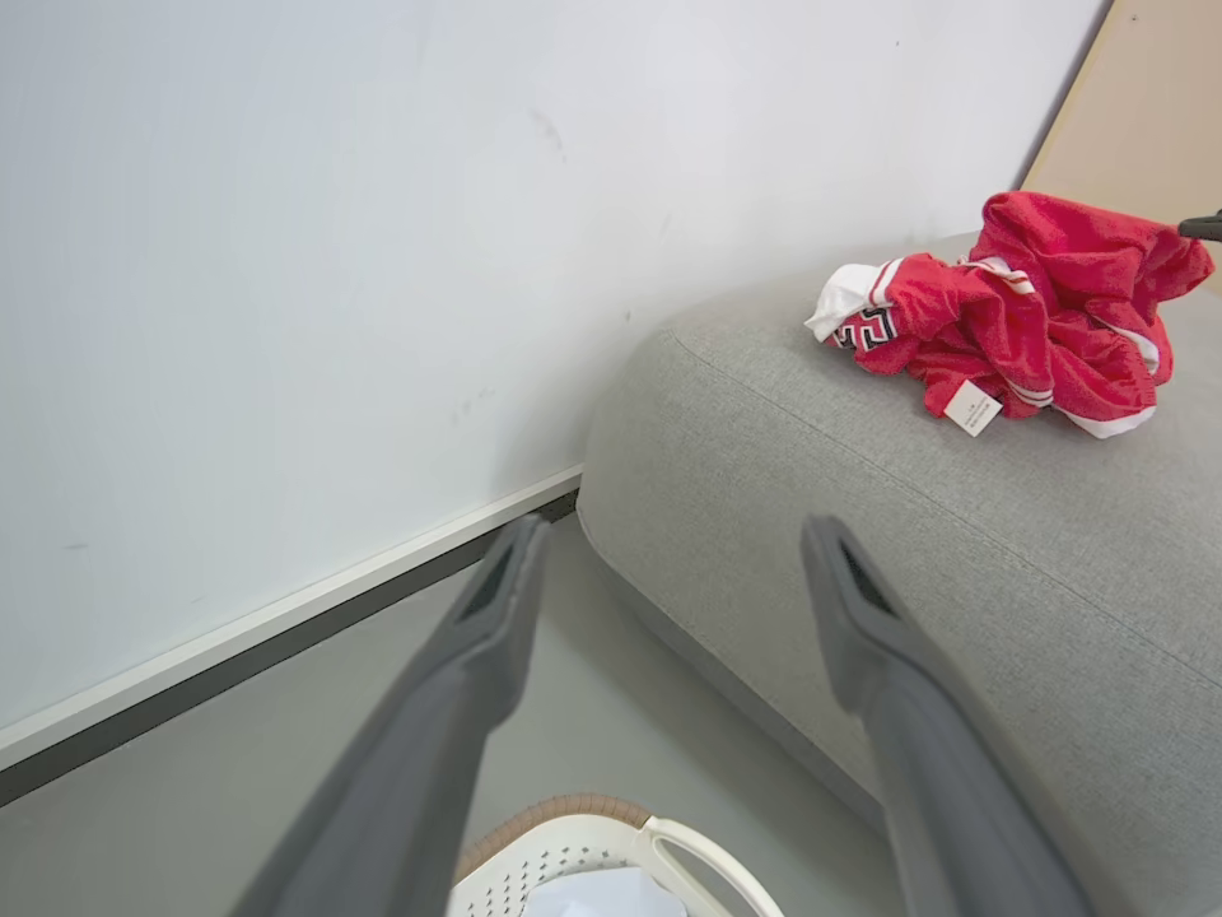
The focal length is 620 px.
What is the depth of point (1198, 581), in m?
0.354
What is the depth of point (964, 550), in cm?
38.2
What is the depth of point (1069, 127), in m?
1.204
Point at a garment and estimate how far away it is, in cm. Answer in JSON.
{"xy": [1029, 320], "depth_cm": 38.5}
